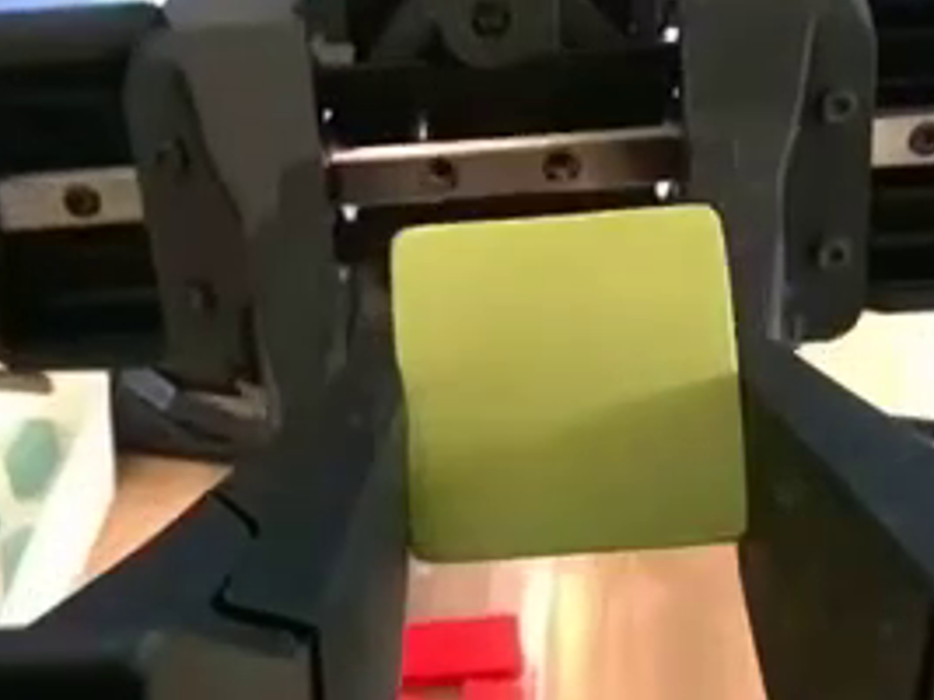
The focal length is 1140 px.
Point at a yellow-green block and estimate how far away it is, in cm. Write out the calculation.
Pixel: (557, 313)
Edge pixels: (557, 219), (581, 550)
Span in pixels = sqrt((581 - 557)^2 + (550 - 219)^2) = 332 px
Actual span ≈ 2.9 cm
Distance from the camera = focal length * actual span / span in pixels = 1140 * 2.9 / 332 = 10.0 cm
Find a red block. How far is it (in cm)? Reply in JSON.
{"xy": [456, 649], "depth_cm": 55.6}
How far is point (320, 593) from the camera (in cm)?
6.7
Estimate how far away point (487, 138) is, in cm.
17.6
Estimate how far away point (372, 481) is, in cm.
8.3
